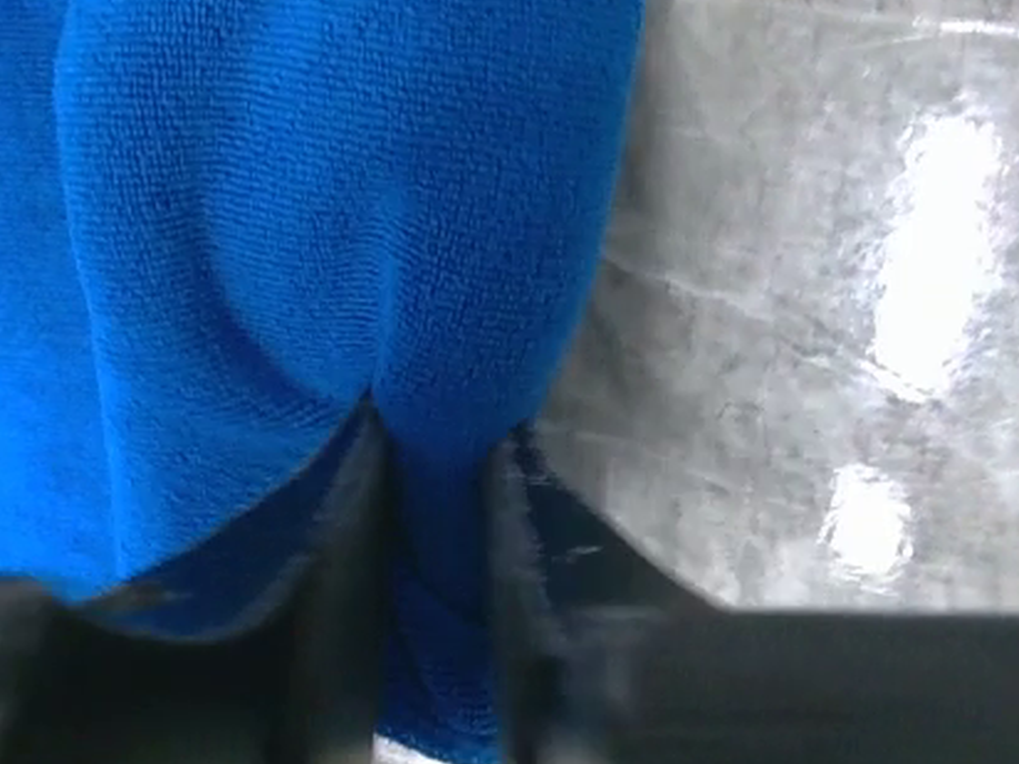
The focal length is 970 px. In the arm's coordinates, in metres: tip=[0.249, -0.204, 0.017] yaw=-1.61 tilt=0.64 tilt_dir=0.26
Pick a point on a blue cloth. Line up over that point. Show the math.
Blue cloth: at (127, 149)
Spot straight below the gripper: (445, 420)
Offset right in the image ≈ -0.040 m
Offset up in the image ≈ 0.042 m
Image right, in the arm's axes = (cos(yaw), sin(yaw)) = (cos(-1.61), sin(-1.61)) = (-0.039, -0.999)
Image up, in the arm's axes = (-sin(yaw), cos(yaw)) = (0.999, -0.039)
Move = offset right × image right + offset up × image up = -0.040 × (-0.039, -0.999) + 0.042 × (0.999, -0.039) = (0.044, 0.038) m
New position = tip + move = (0.249, -0.204) + (0.044, 0.038) = (0.293, -0.166) m
Distance to move = √(0.044² + 0.038²) = 0.058 m
Already lined up (within 0.02 m)? 0.058 ≥ 0.02, so no
